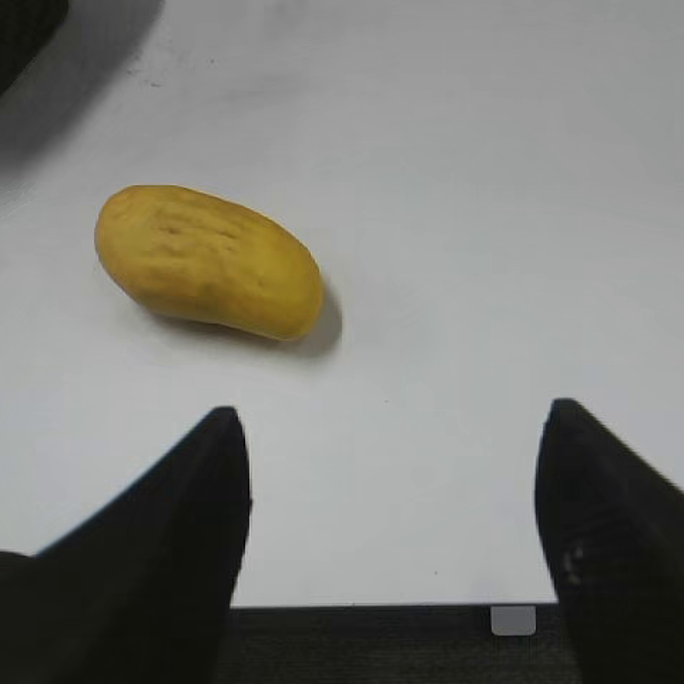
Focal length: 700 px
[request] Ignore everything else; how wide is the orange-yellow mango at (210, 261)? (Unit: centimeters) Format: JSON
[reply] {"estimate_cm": 5.7}
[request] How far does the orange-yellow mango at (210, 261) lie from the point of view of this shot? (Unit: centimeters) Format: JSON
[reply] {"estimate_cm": 30.8}
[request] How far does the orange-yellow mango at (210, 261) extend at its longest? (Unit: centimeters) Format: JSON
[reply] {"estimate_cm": 10.7}
